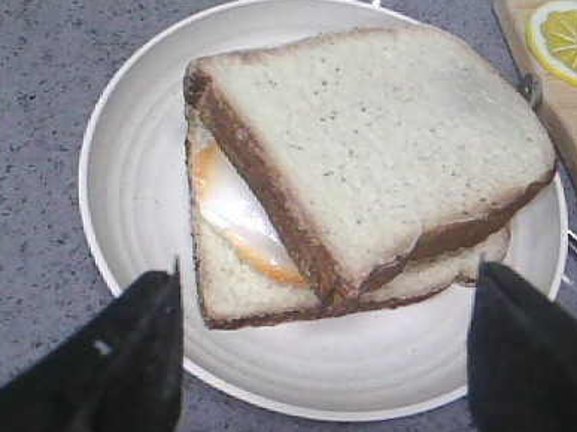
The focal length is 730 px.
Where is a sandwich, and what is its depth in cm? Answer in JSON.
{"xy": [379, 154], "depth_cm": 27.5}
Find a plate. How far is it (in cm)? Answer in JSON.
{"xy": [389, 362], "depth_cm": 28.0}
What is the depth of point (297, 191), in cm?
25.3
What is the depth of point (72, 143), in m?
0.315
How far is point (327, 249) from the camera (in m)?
0.243
